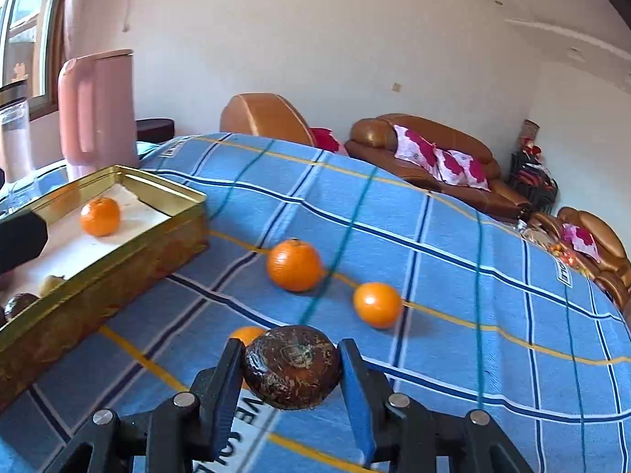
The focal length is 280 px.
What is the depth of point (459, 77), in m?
2.113
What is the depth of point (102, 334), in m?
0.173
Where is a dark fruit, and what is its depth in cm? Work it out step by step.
Position in the image: (291, 366)
Edge pixels: (242, 367), (341, 367)
Size in the image = 341 - 242 = 99 px
True size ~ 3.8 cm
Depth = focal length * true size / size in the image = 280 * 3.8 / 99 = 10.7 cm
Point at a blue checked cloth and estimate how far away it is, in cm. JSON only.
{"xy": [492, 331], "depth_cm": 21.1}
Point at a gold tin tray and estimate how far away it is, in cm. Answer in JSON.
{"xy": [84, 292], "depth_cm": 15.5}
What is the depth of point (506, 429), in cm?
13.8
